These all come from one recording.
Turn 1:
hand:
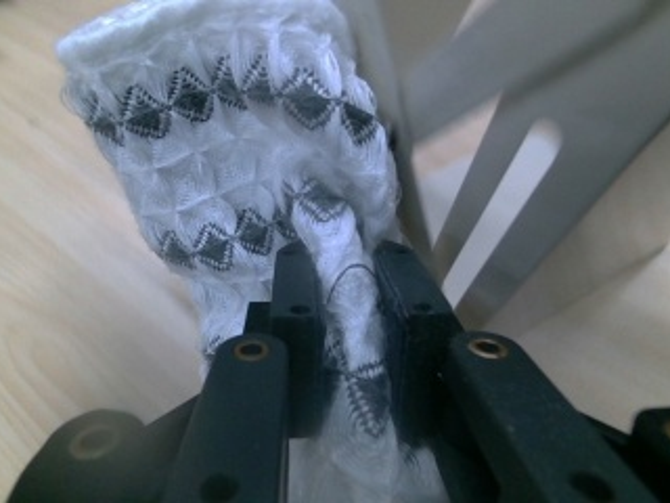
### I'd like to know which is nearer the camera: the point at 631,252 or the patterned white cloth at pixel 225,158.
It's the patterned white cloth at pixel 225,158.

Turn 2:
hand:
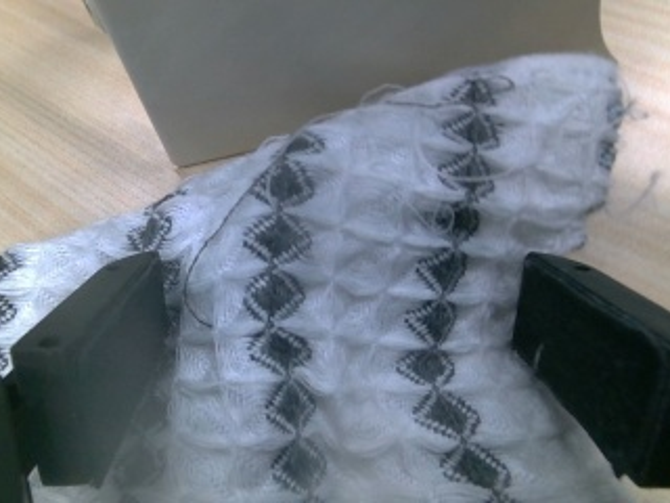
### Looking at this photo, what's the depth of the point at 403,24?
That's 106 mm.

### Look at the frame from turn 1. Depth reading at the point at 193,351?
Close to 175 mm.

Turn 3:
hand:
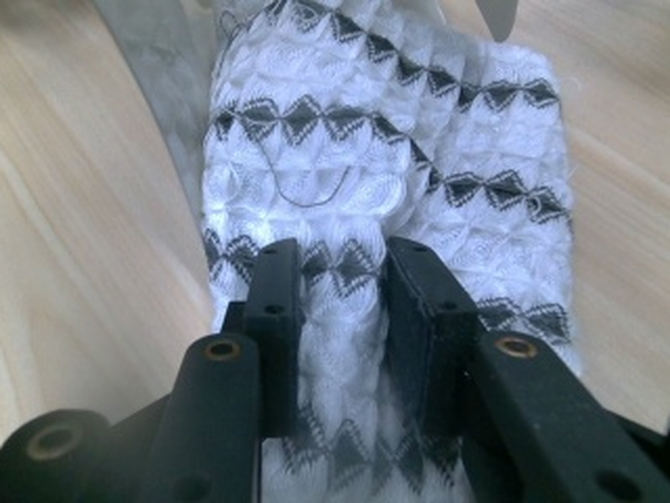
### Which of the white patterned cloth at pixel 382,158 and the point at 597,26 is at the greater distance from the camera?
Probably the point at 597,26.

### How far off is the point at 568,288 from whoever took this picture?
Roughly 106 mm.

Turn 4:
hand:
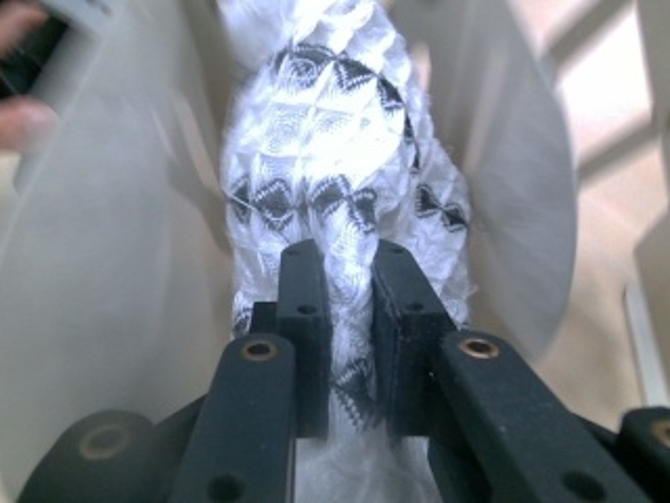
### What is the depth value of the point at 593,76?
Approximately 338 mm.

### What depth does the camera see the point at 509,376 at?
Roughly 65 mm from the viewpoint.

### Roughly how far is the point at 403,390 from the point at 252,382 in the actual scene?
approx 28 mm

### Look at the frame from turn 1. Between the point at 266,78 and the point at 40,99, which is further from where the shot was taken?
The point at 40,99, by depth.

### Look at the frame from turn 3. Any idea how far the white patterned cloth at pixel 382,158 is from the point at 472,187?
~27 mm

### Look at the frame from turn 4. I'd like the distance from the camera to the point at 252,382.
Maybe 61 mm.

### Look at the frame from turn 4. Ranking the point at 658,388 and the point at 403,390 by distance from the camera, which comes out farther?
That would be the point at 658,388.

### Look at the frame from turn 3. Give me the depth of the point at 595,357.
Depth: 112 mm.

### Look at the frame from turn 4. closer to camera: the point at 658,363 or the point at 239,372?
The closer one is the point at 239,372.

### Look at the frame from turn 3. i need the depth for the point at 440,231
Around 109 mm.

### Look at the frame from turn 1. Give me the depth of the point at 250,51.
The camera is 94 mm from the point at 250,51.

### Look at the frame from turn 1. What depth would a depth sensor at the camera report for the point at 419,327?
It's about 76 mm away.

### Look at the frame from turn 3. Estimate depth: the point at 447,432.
Approximately 80 mm.

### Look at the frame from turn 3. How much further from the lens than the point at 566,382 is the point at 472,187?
I'd say 52 mm.

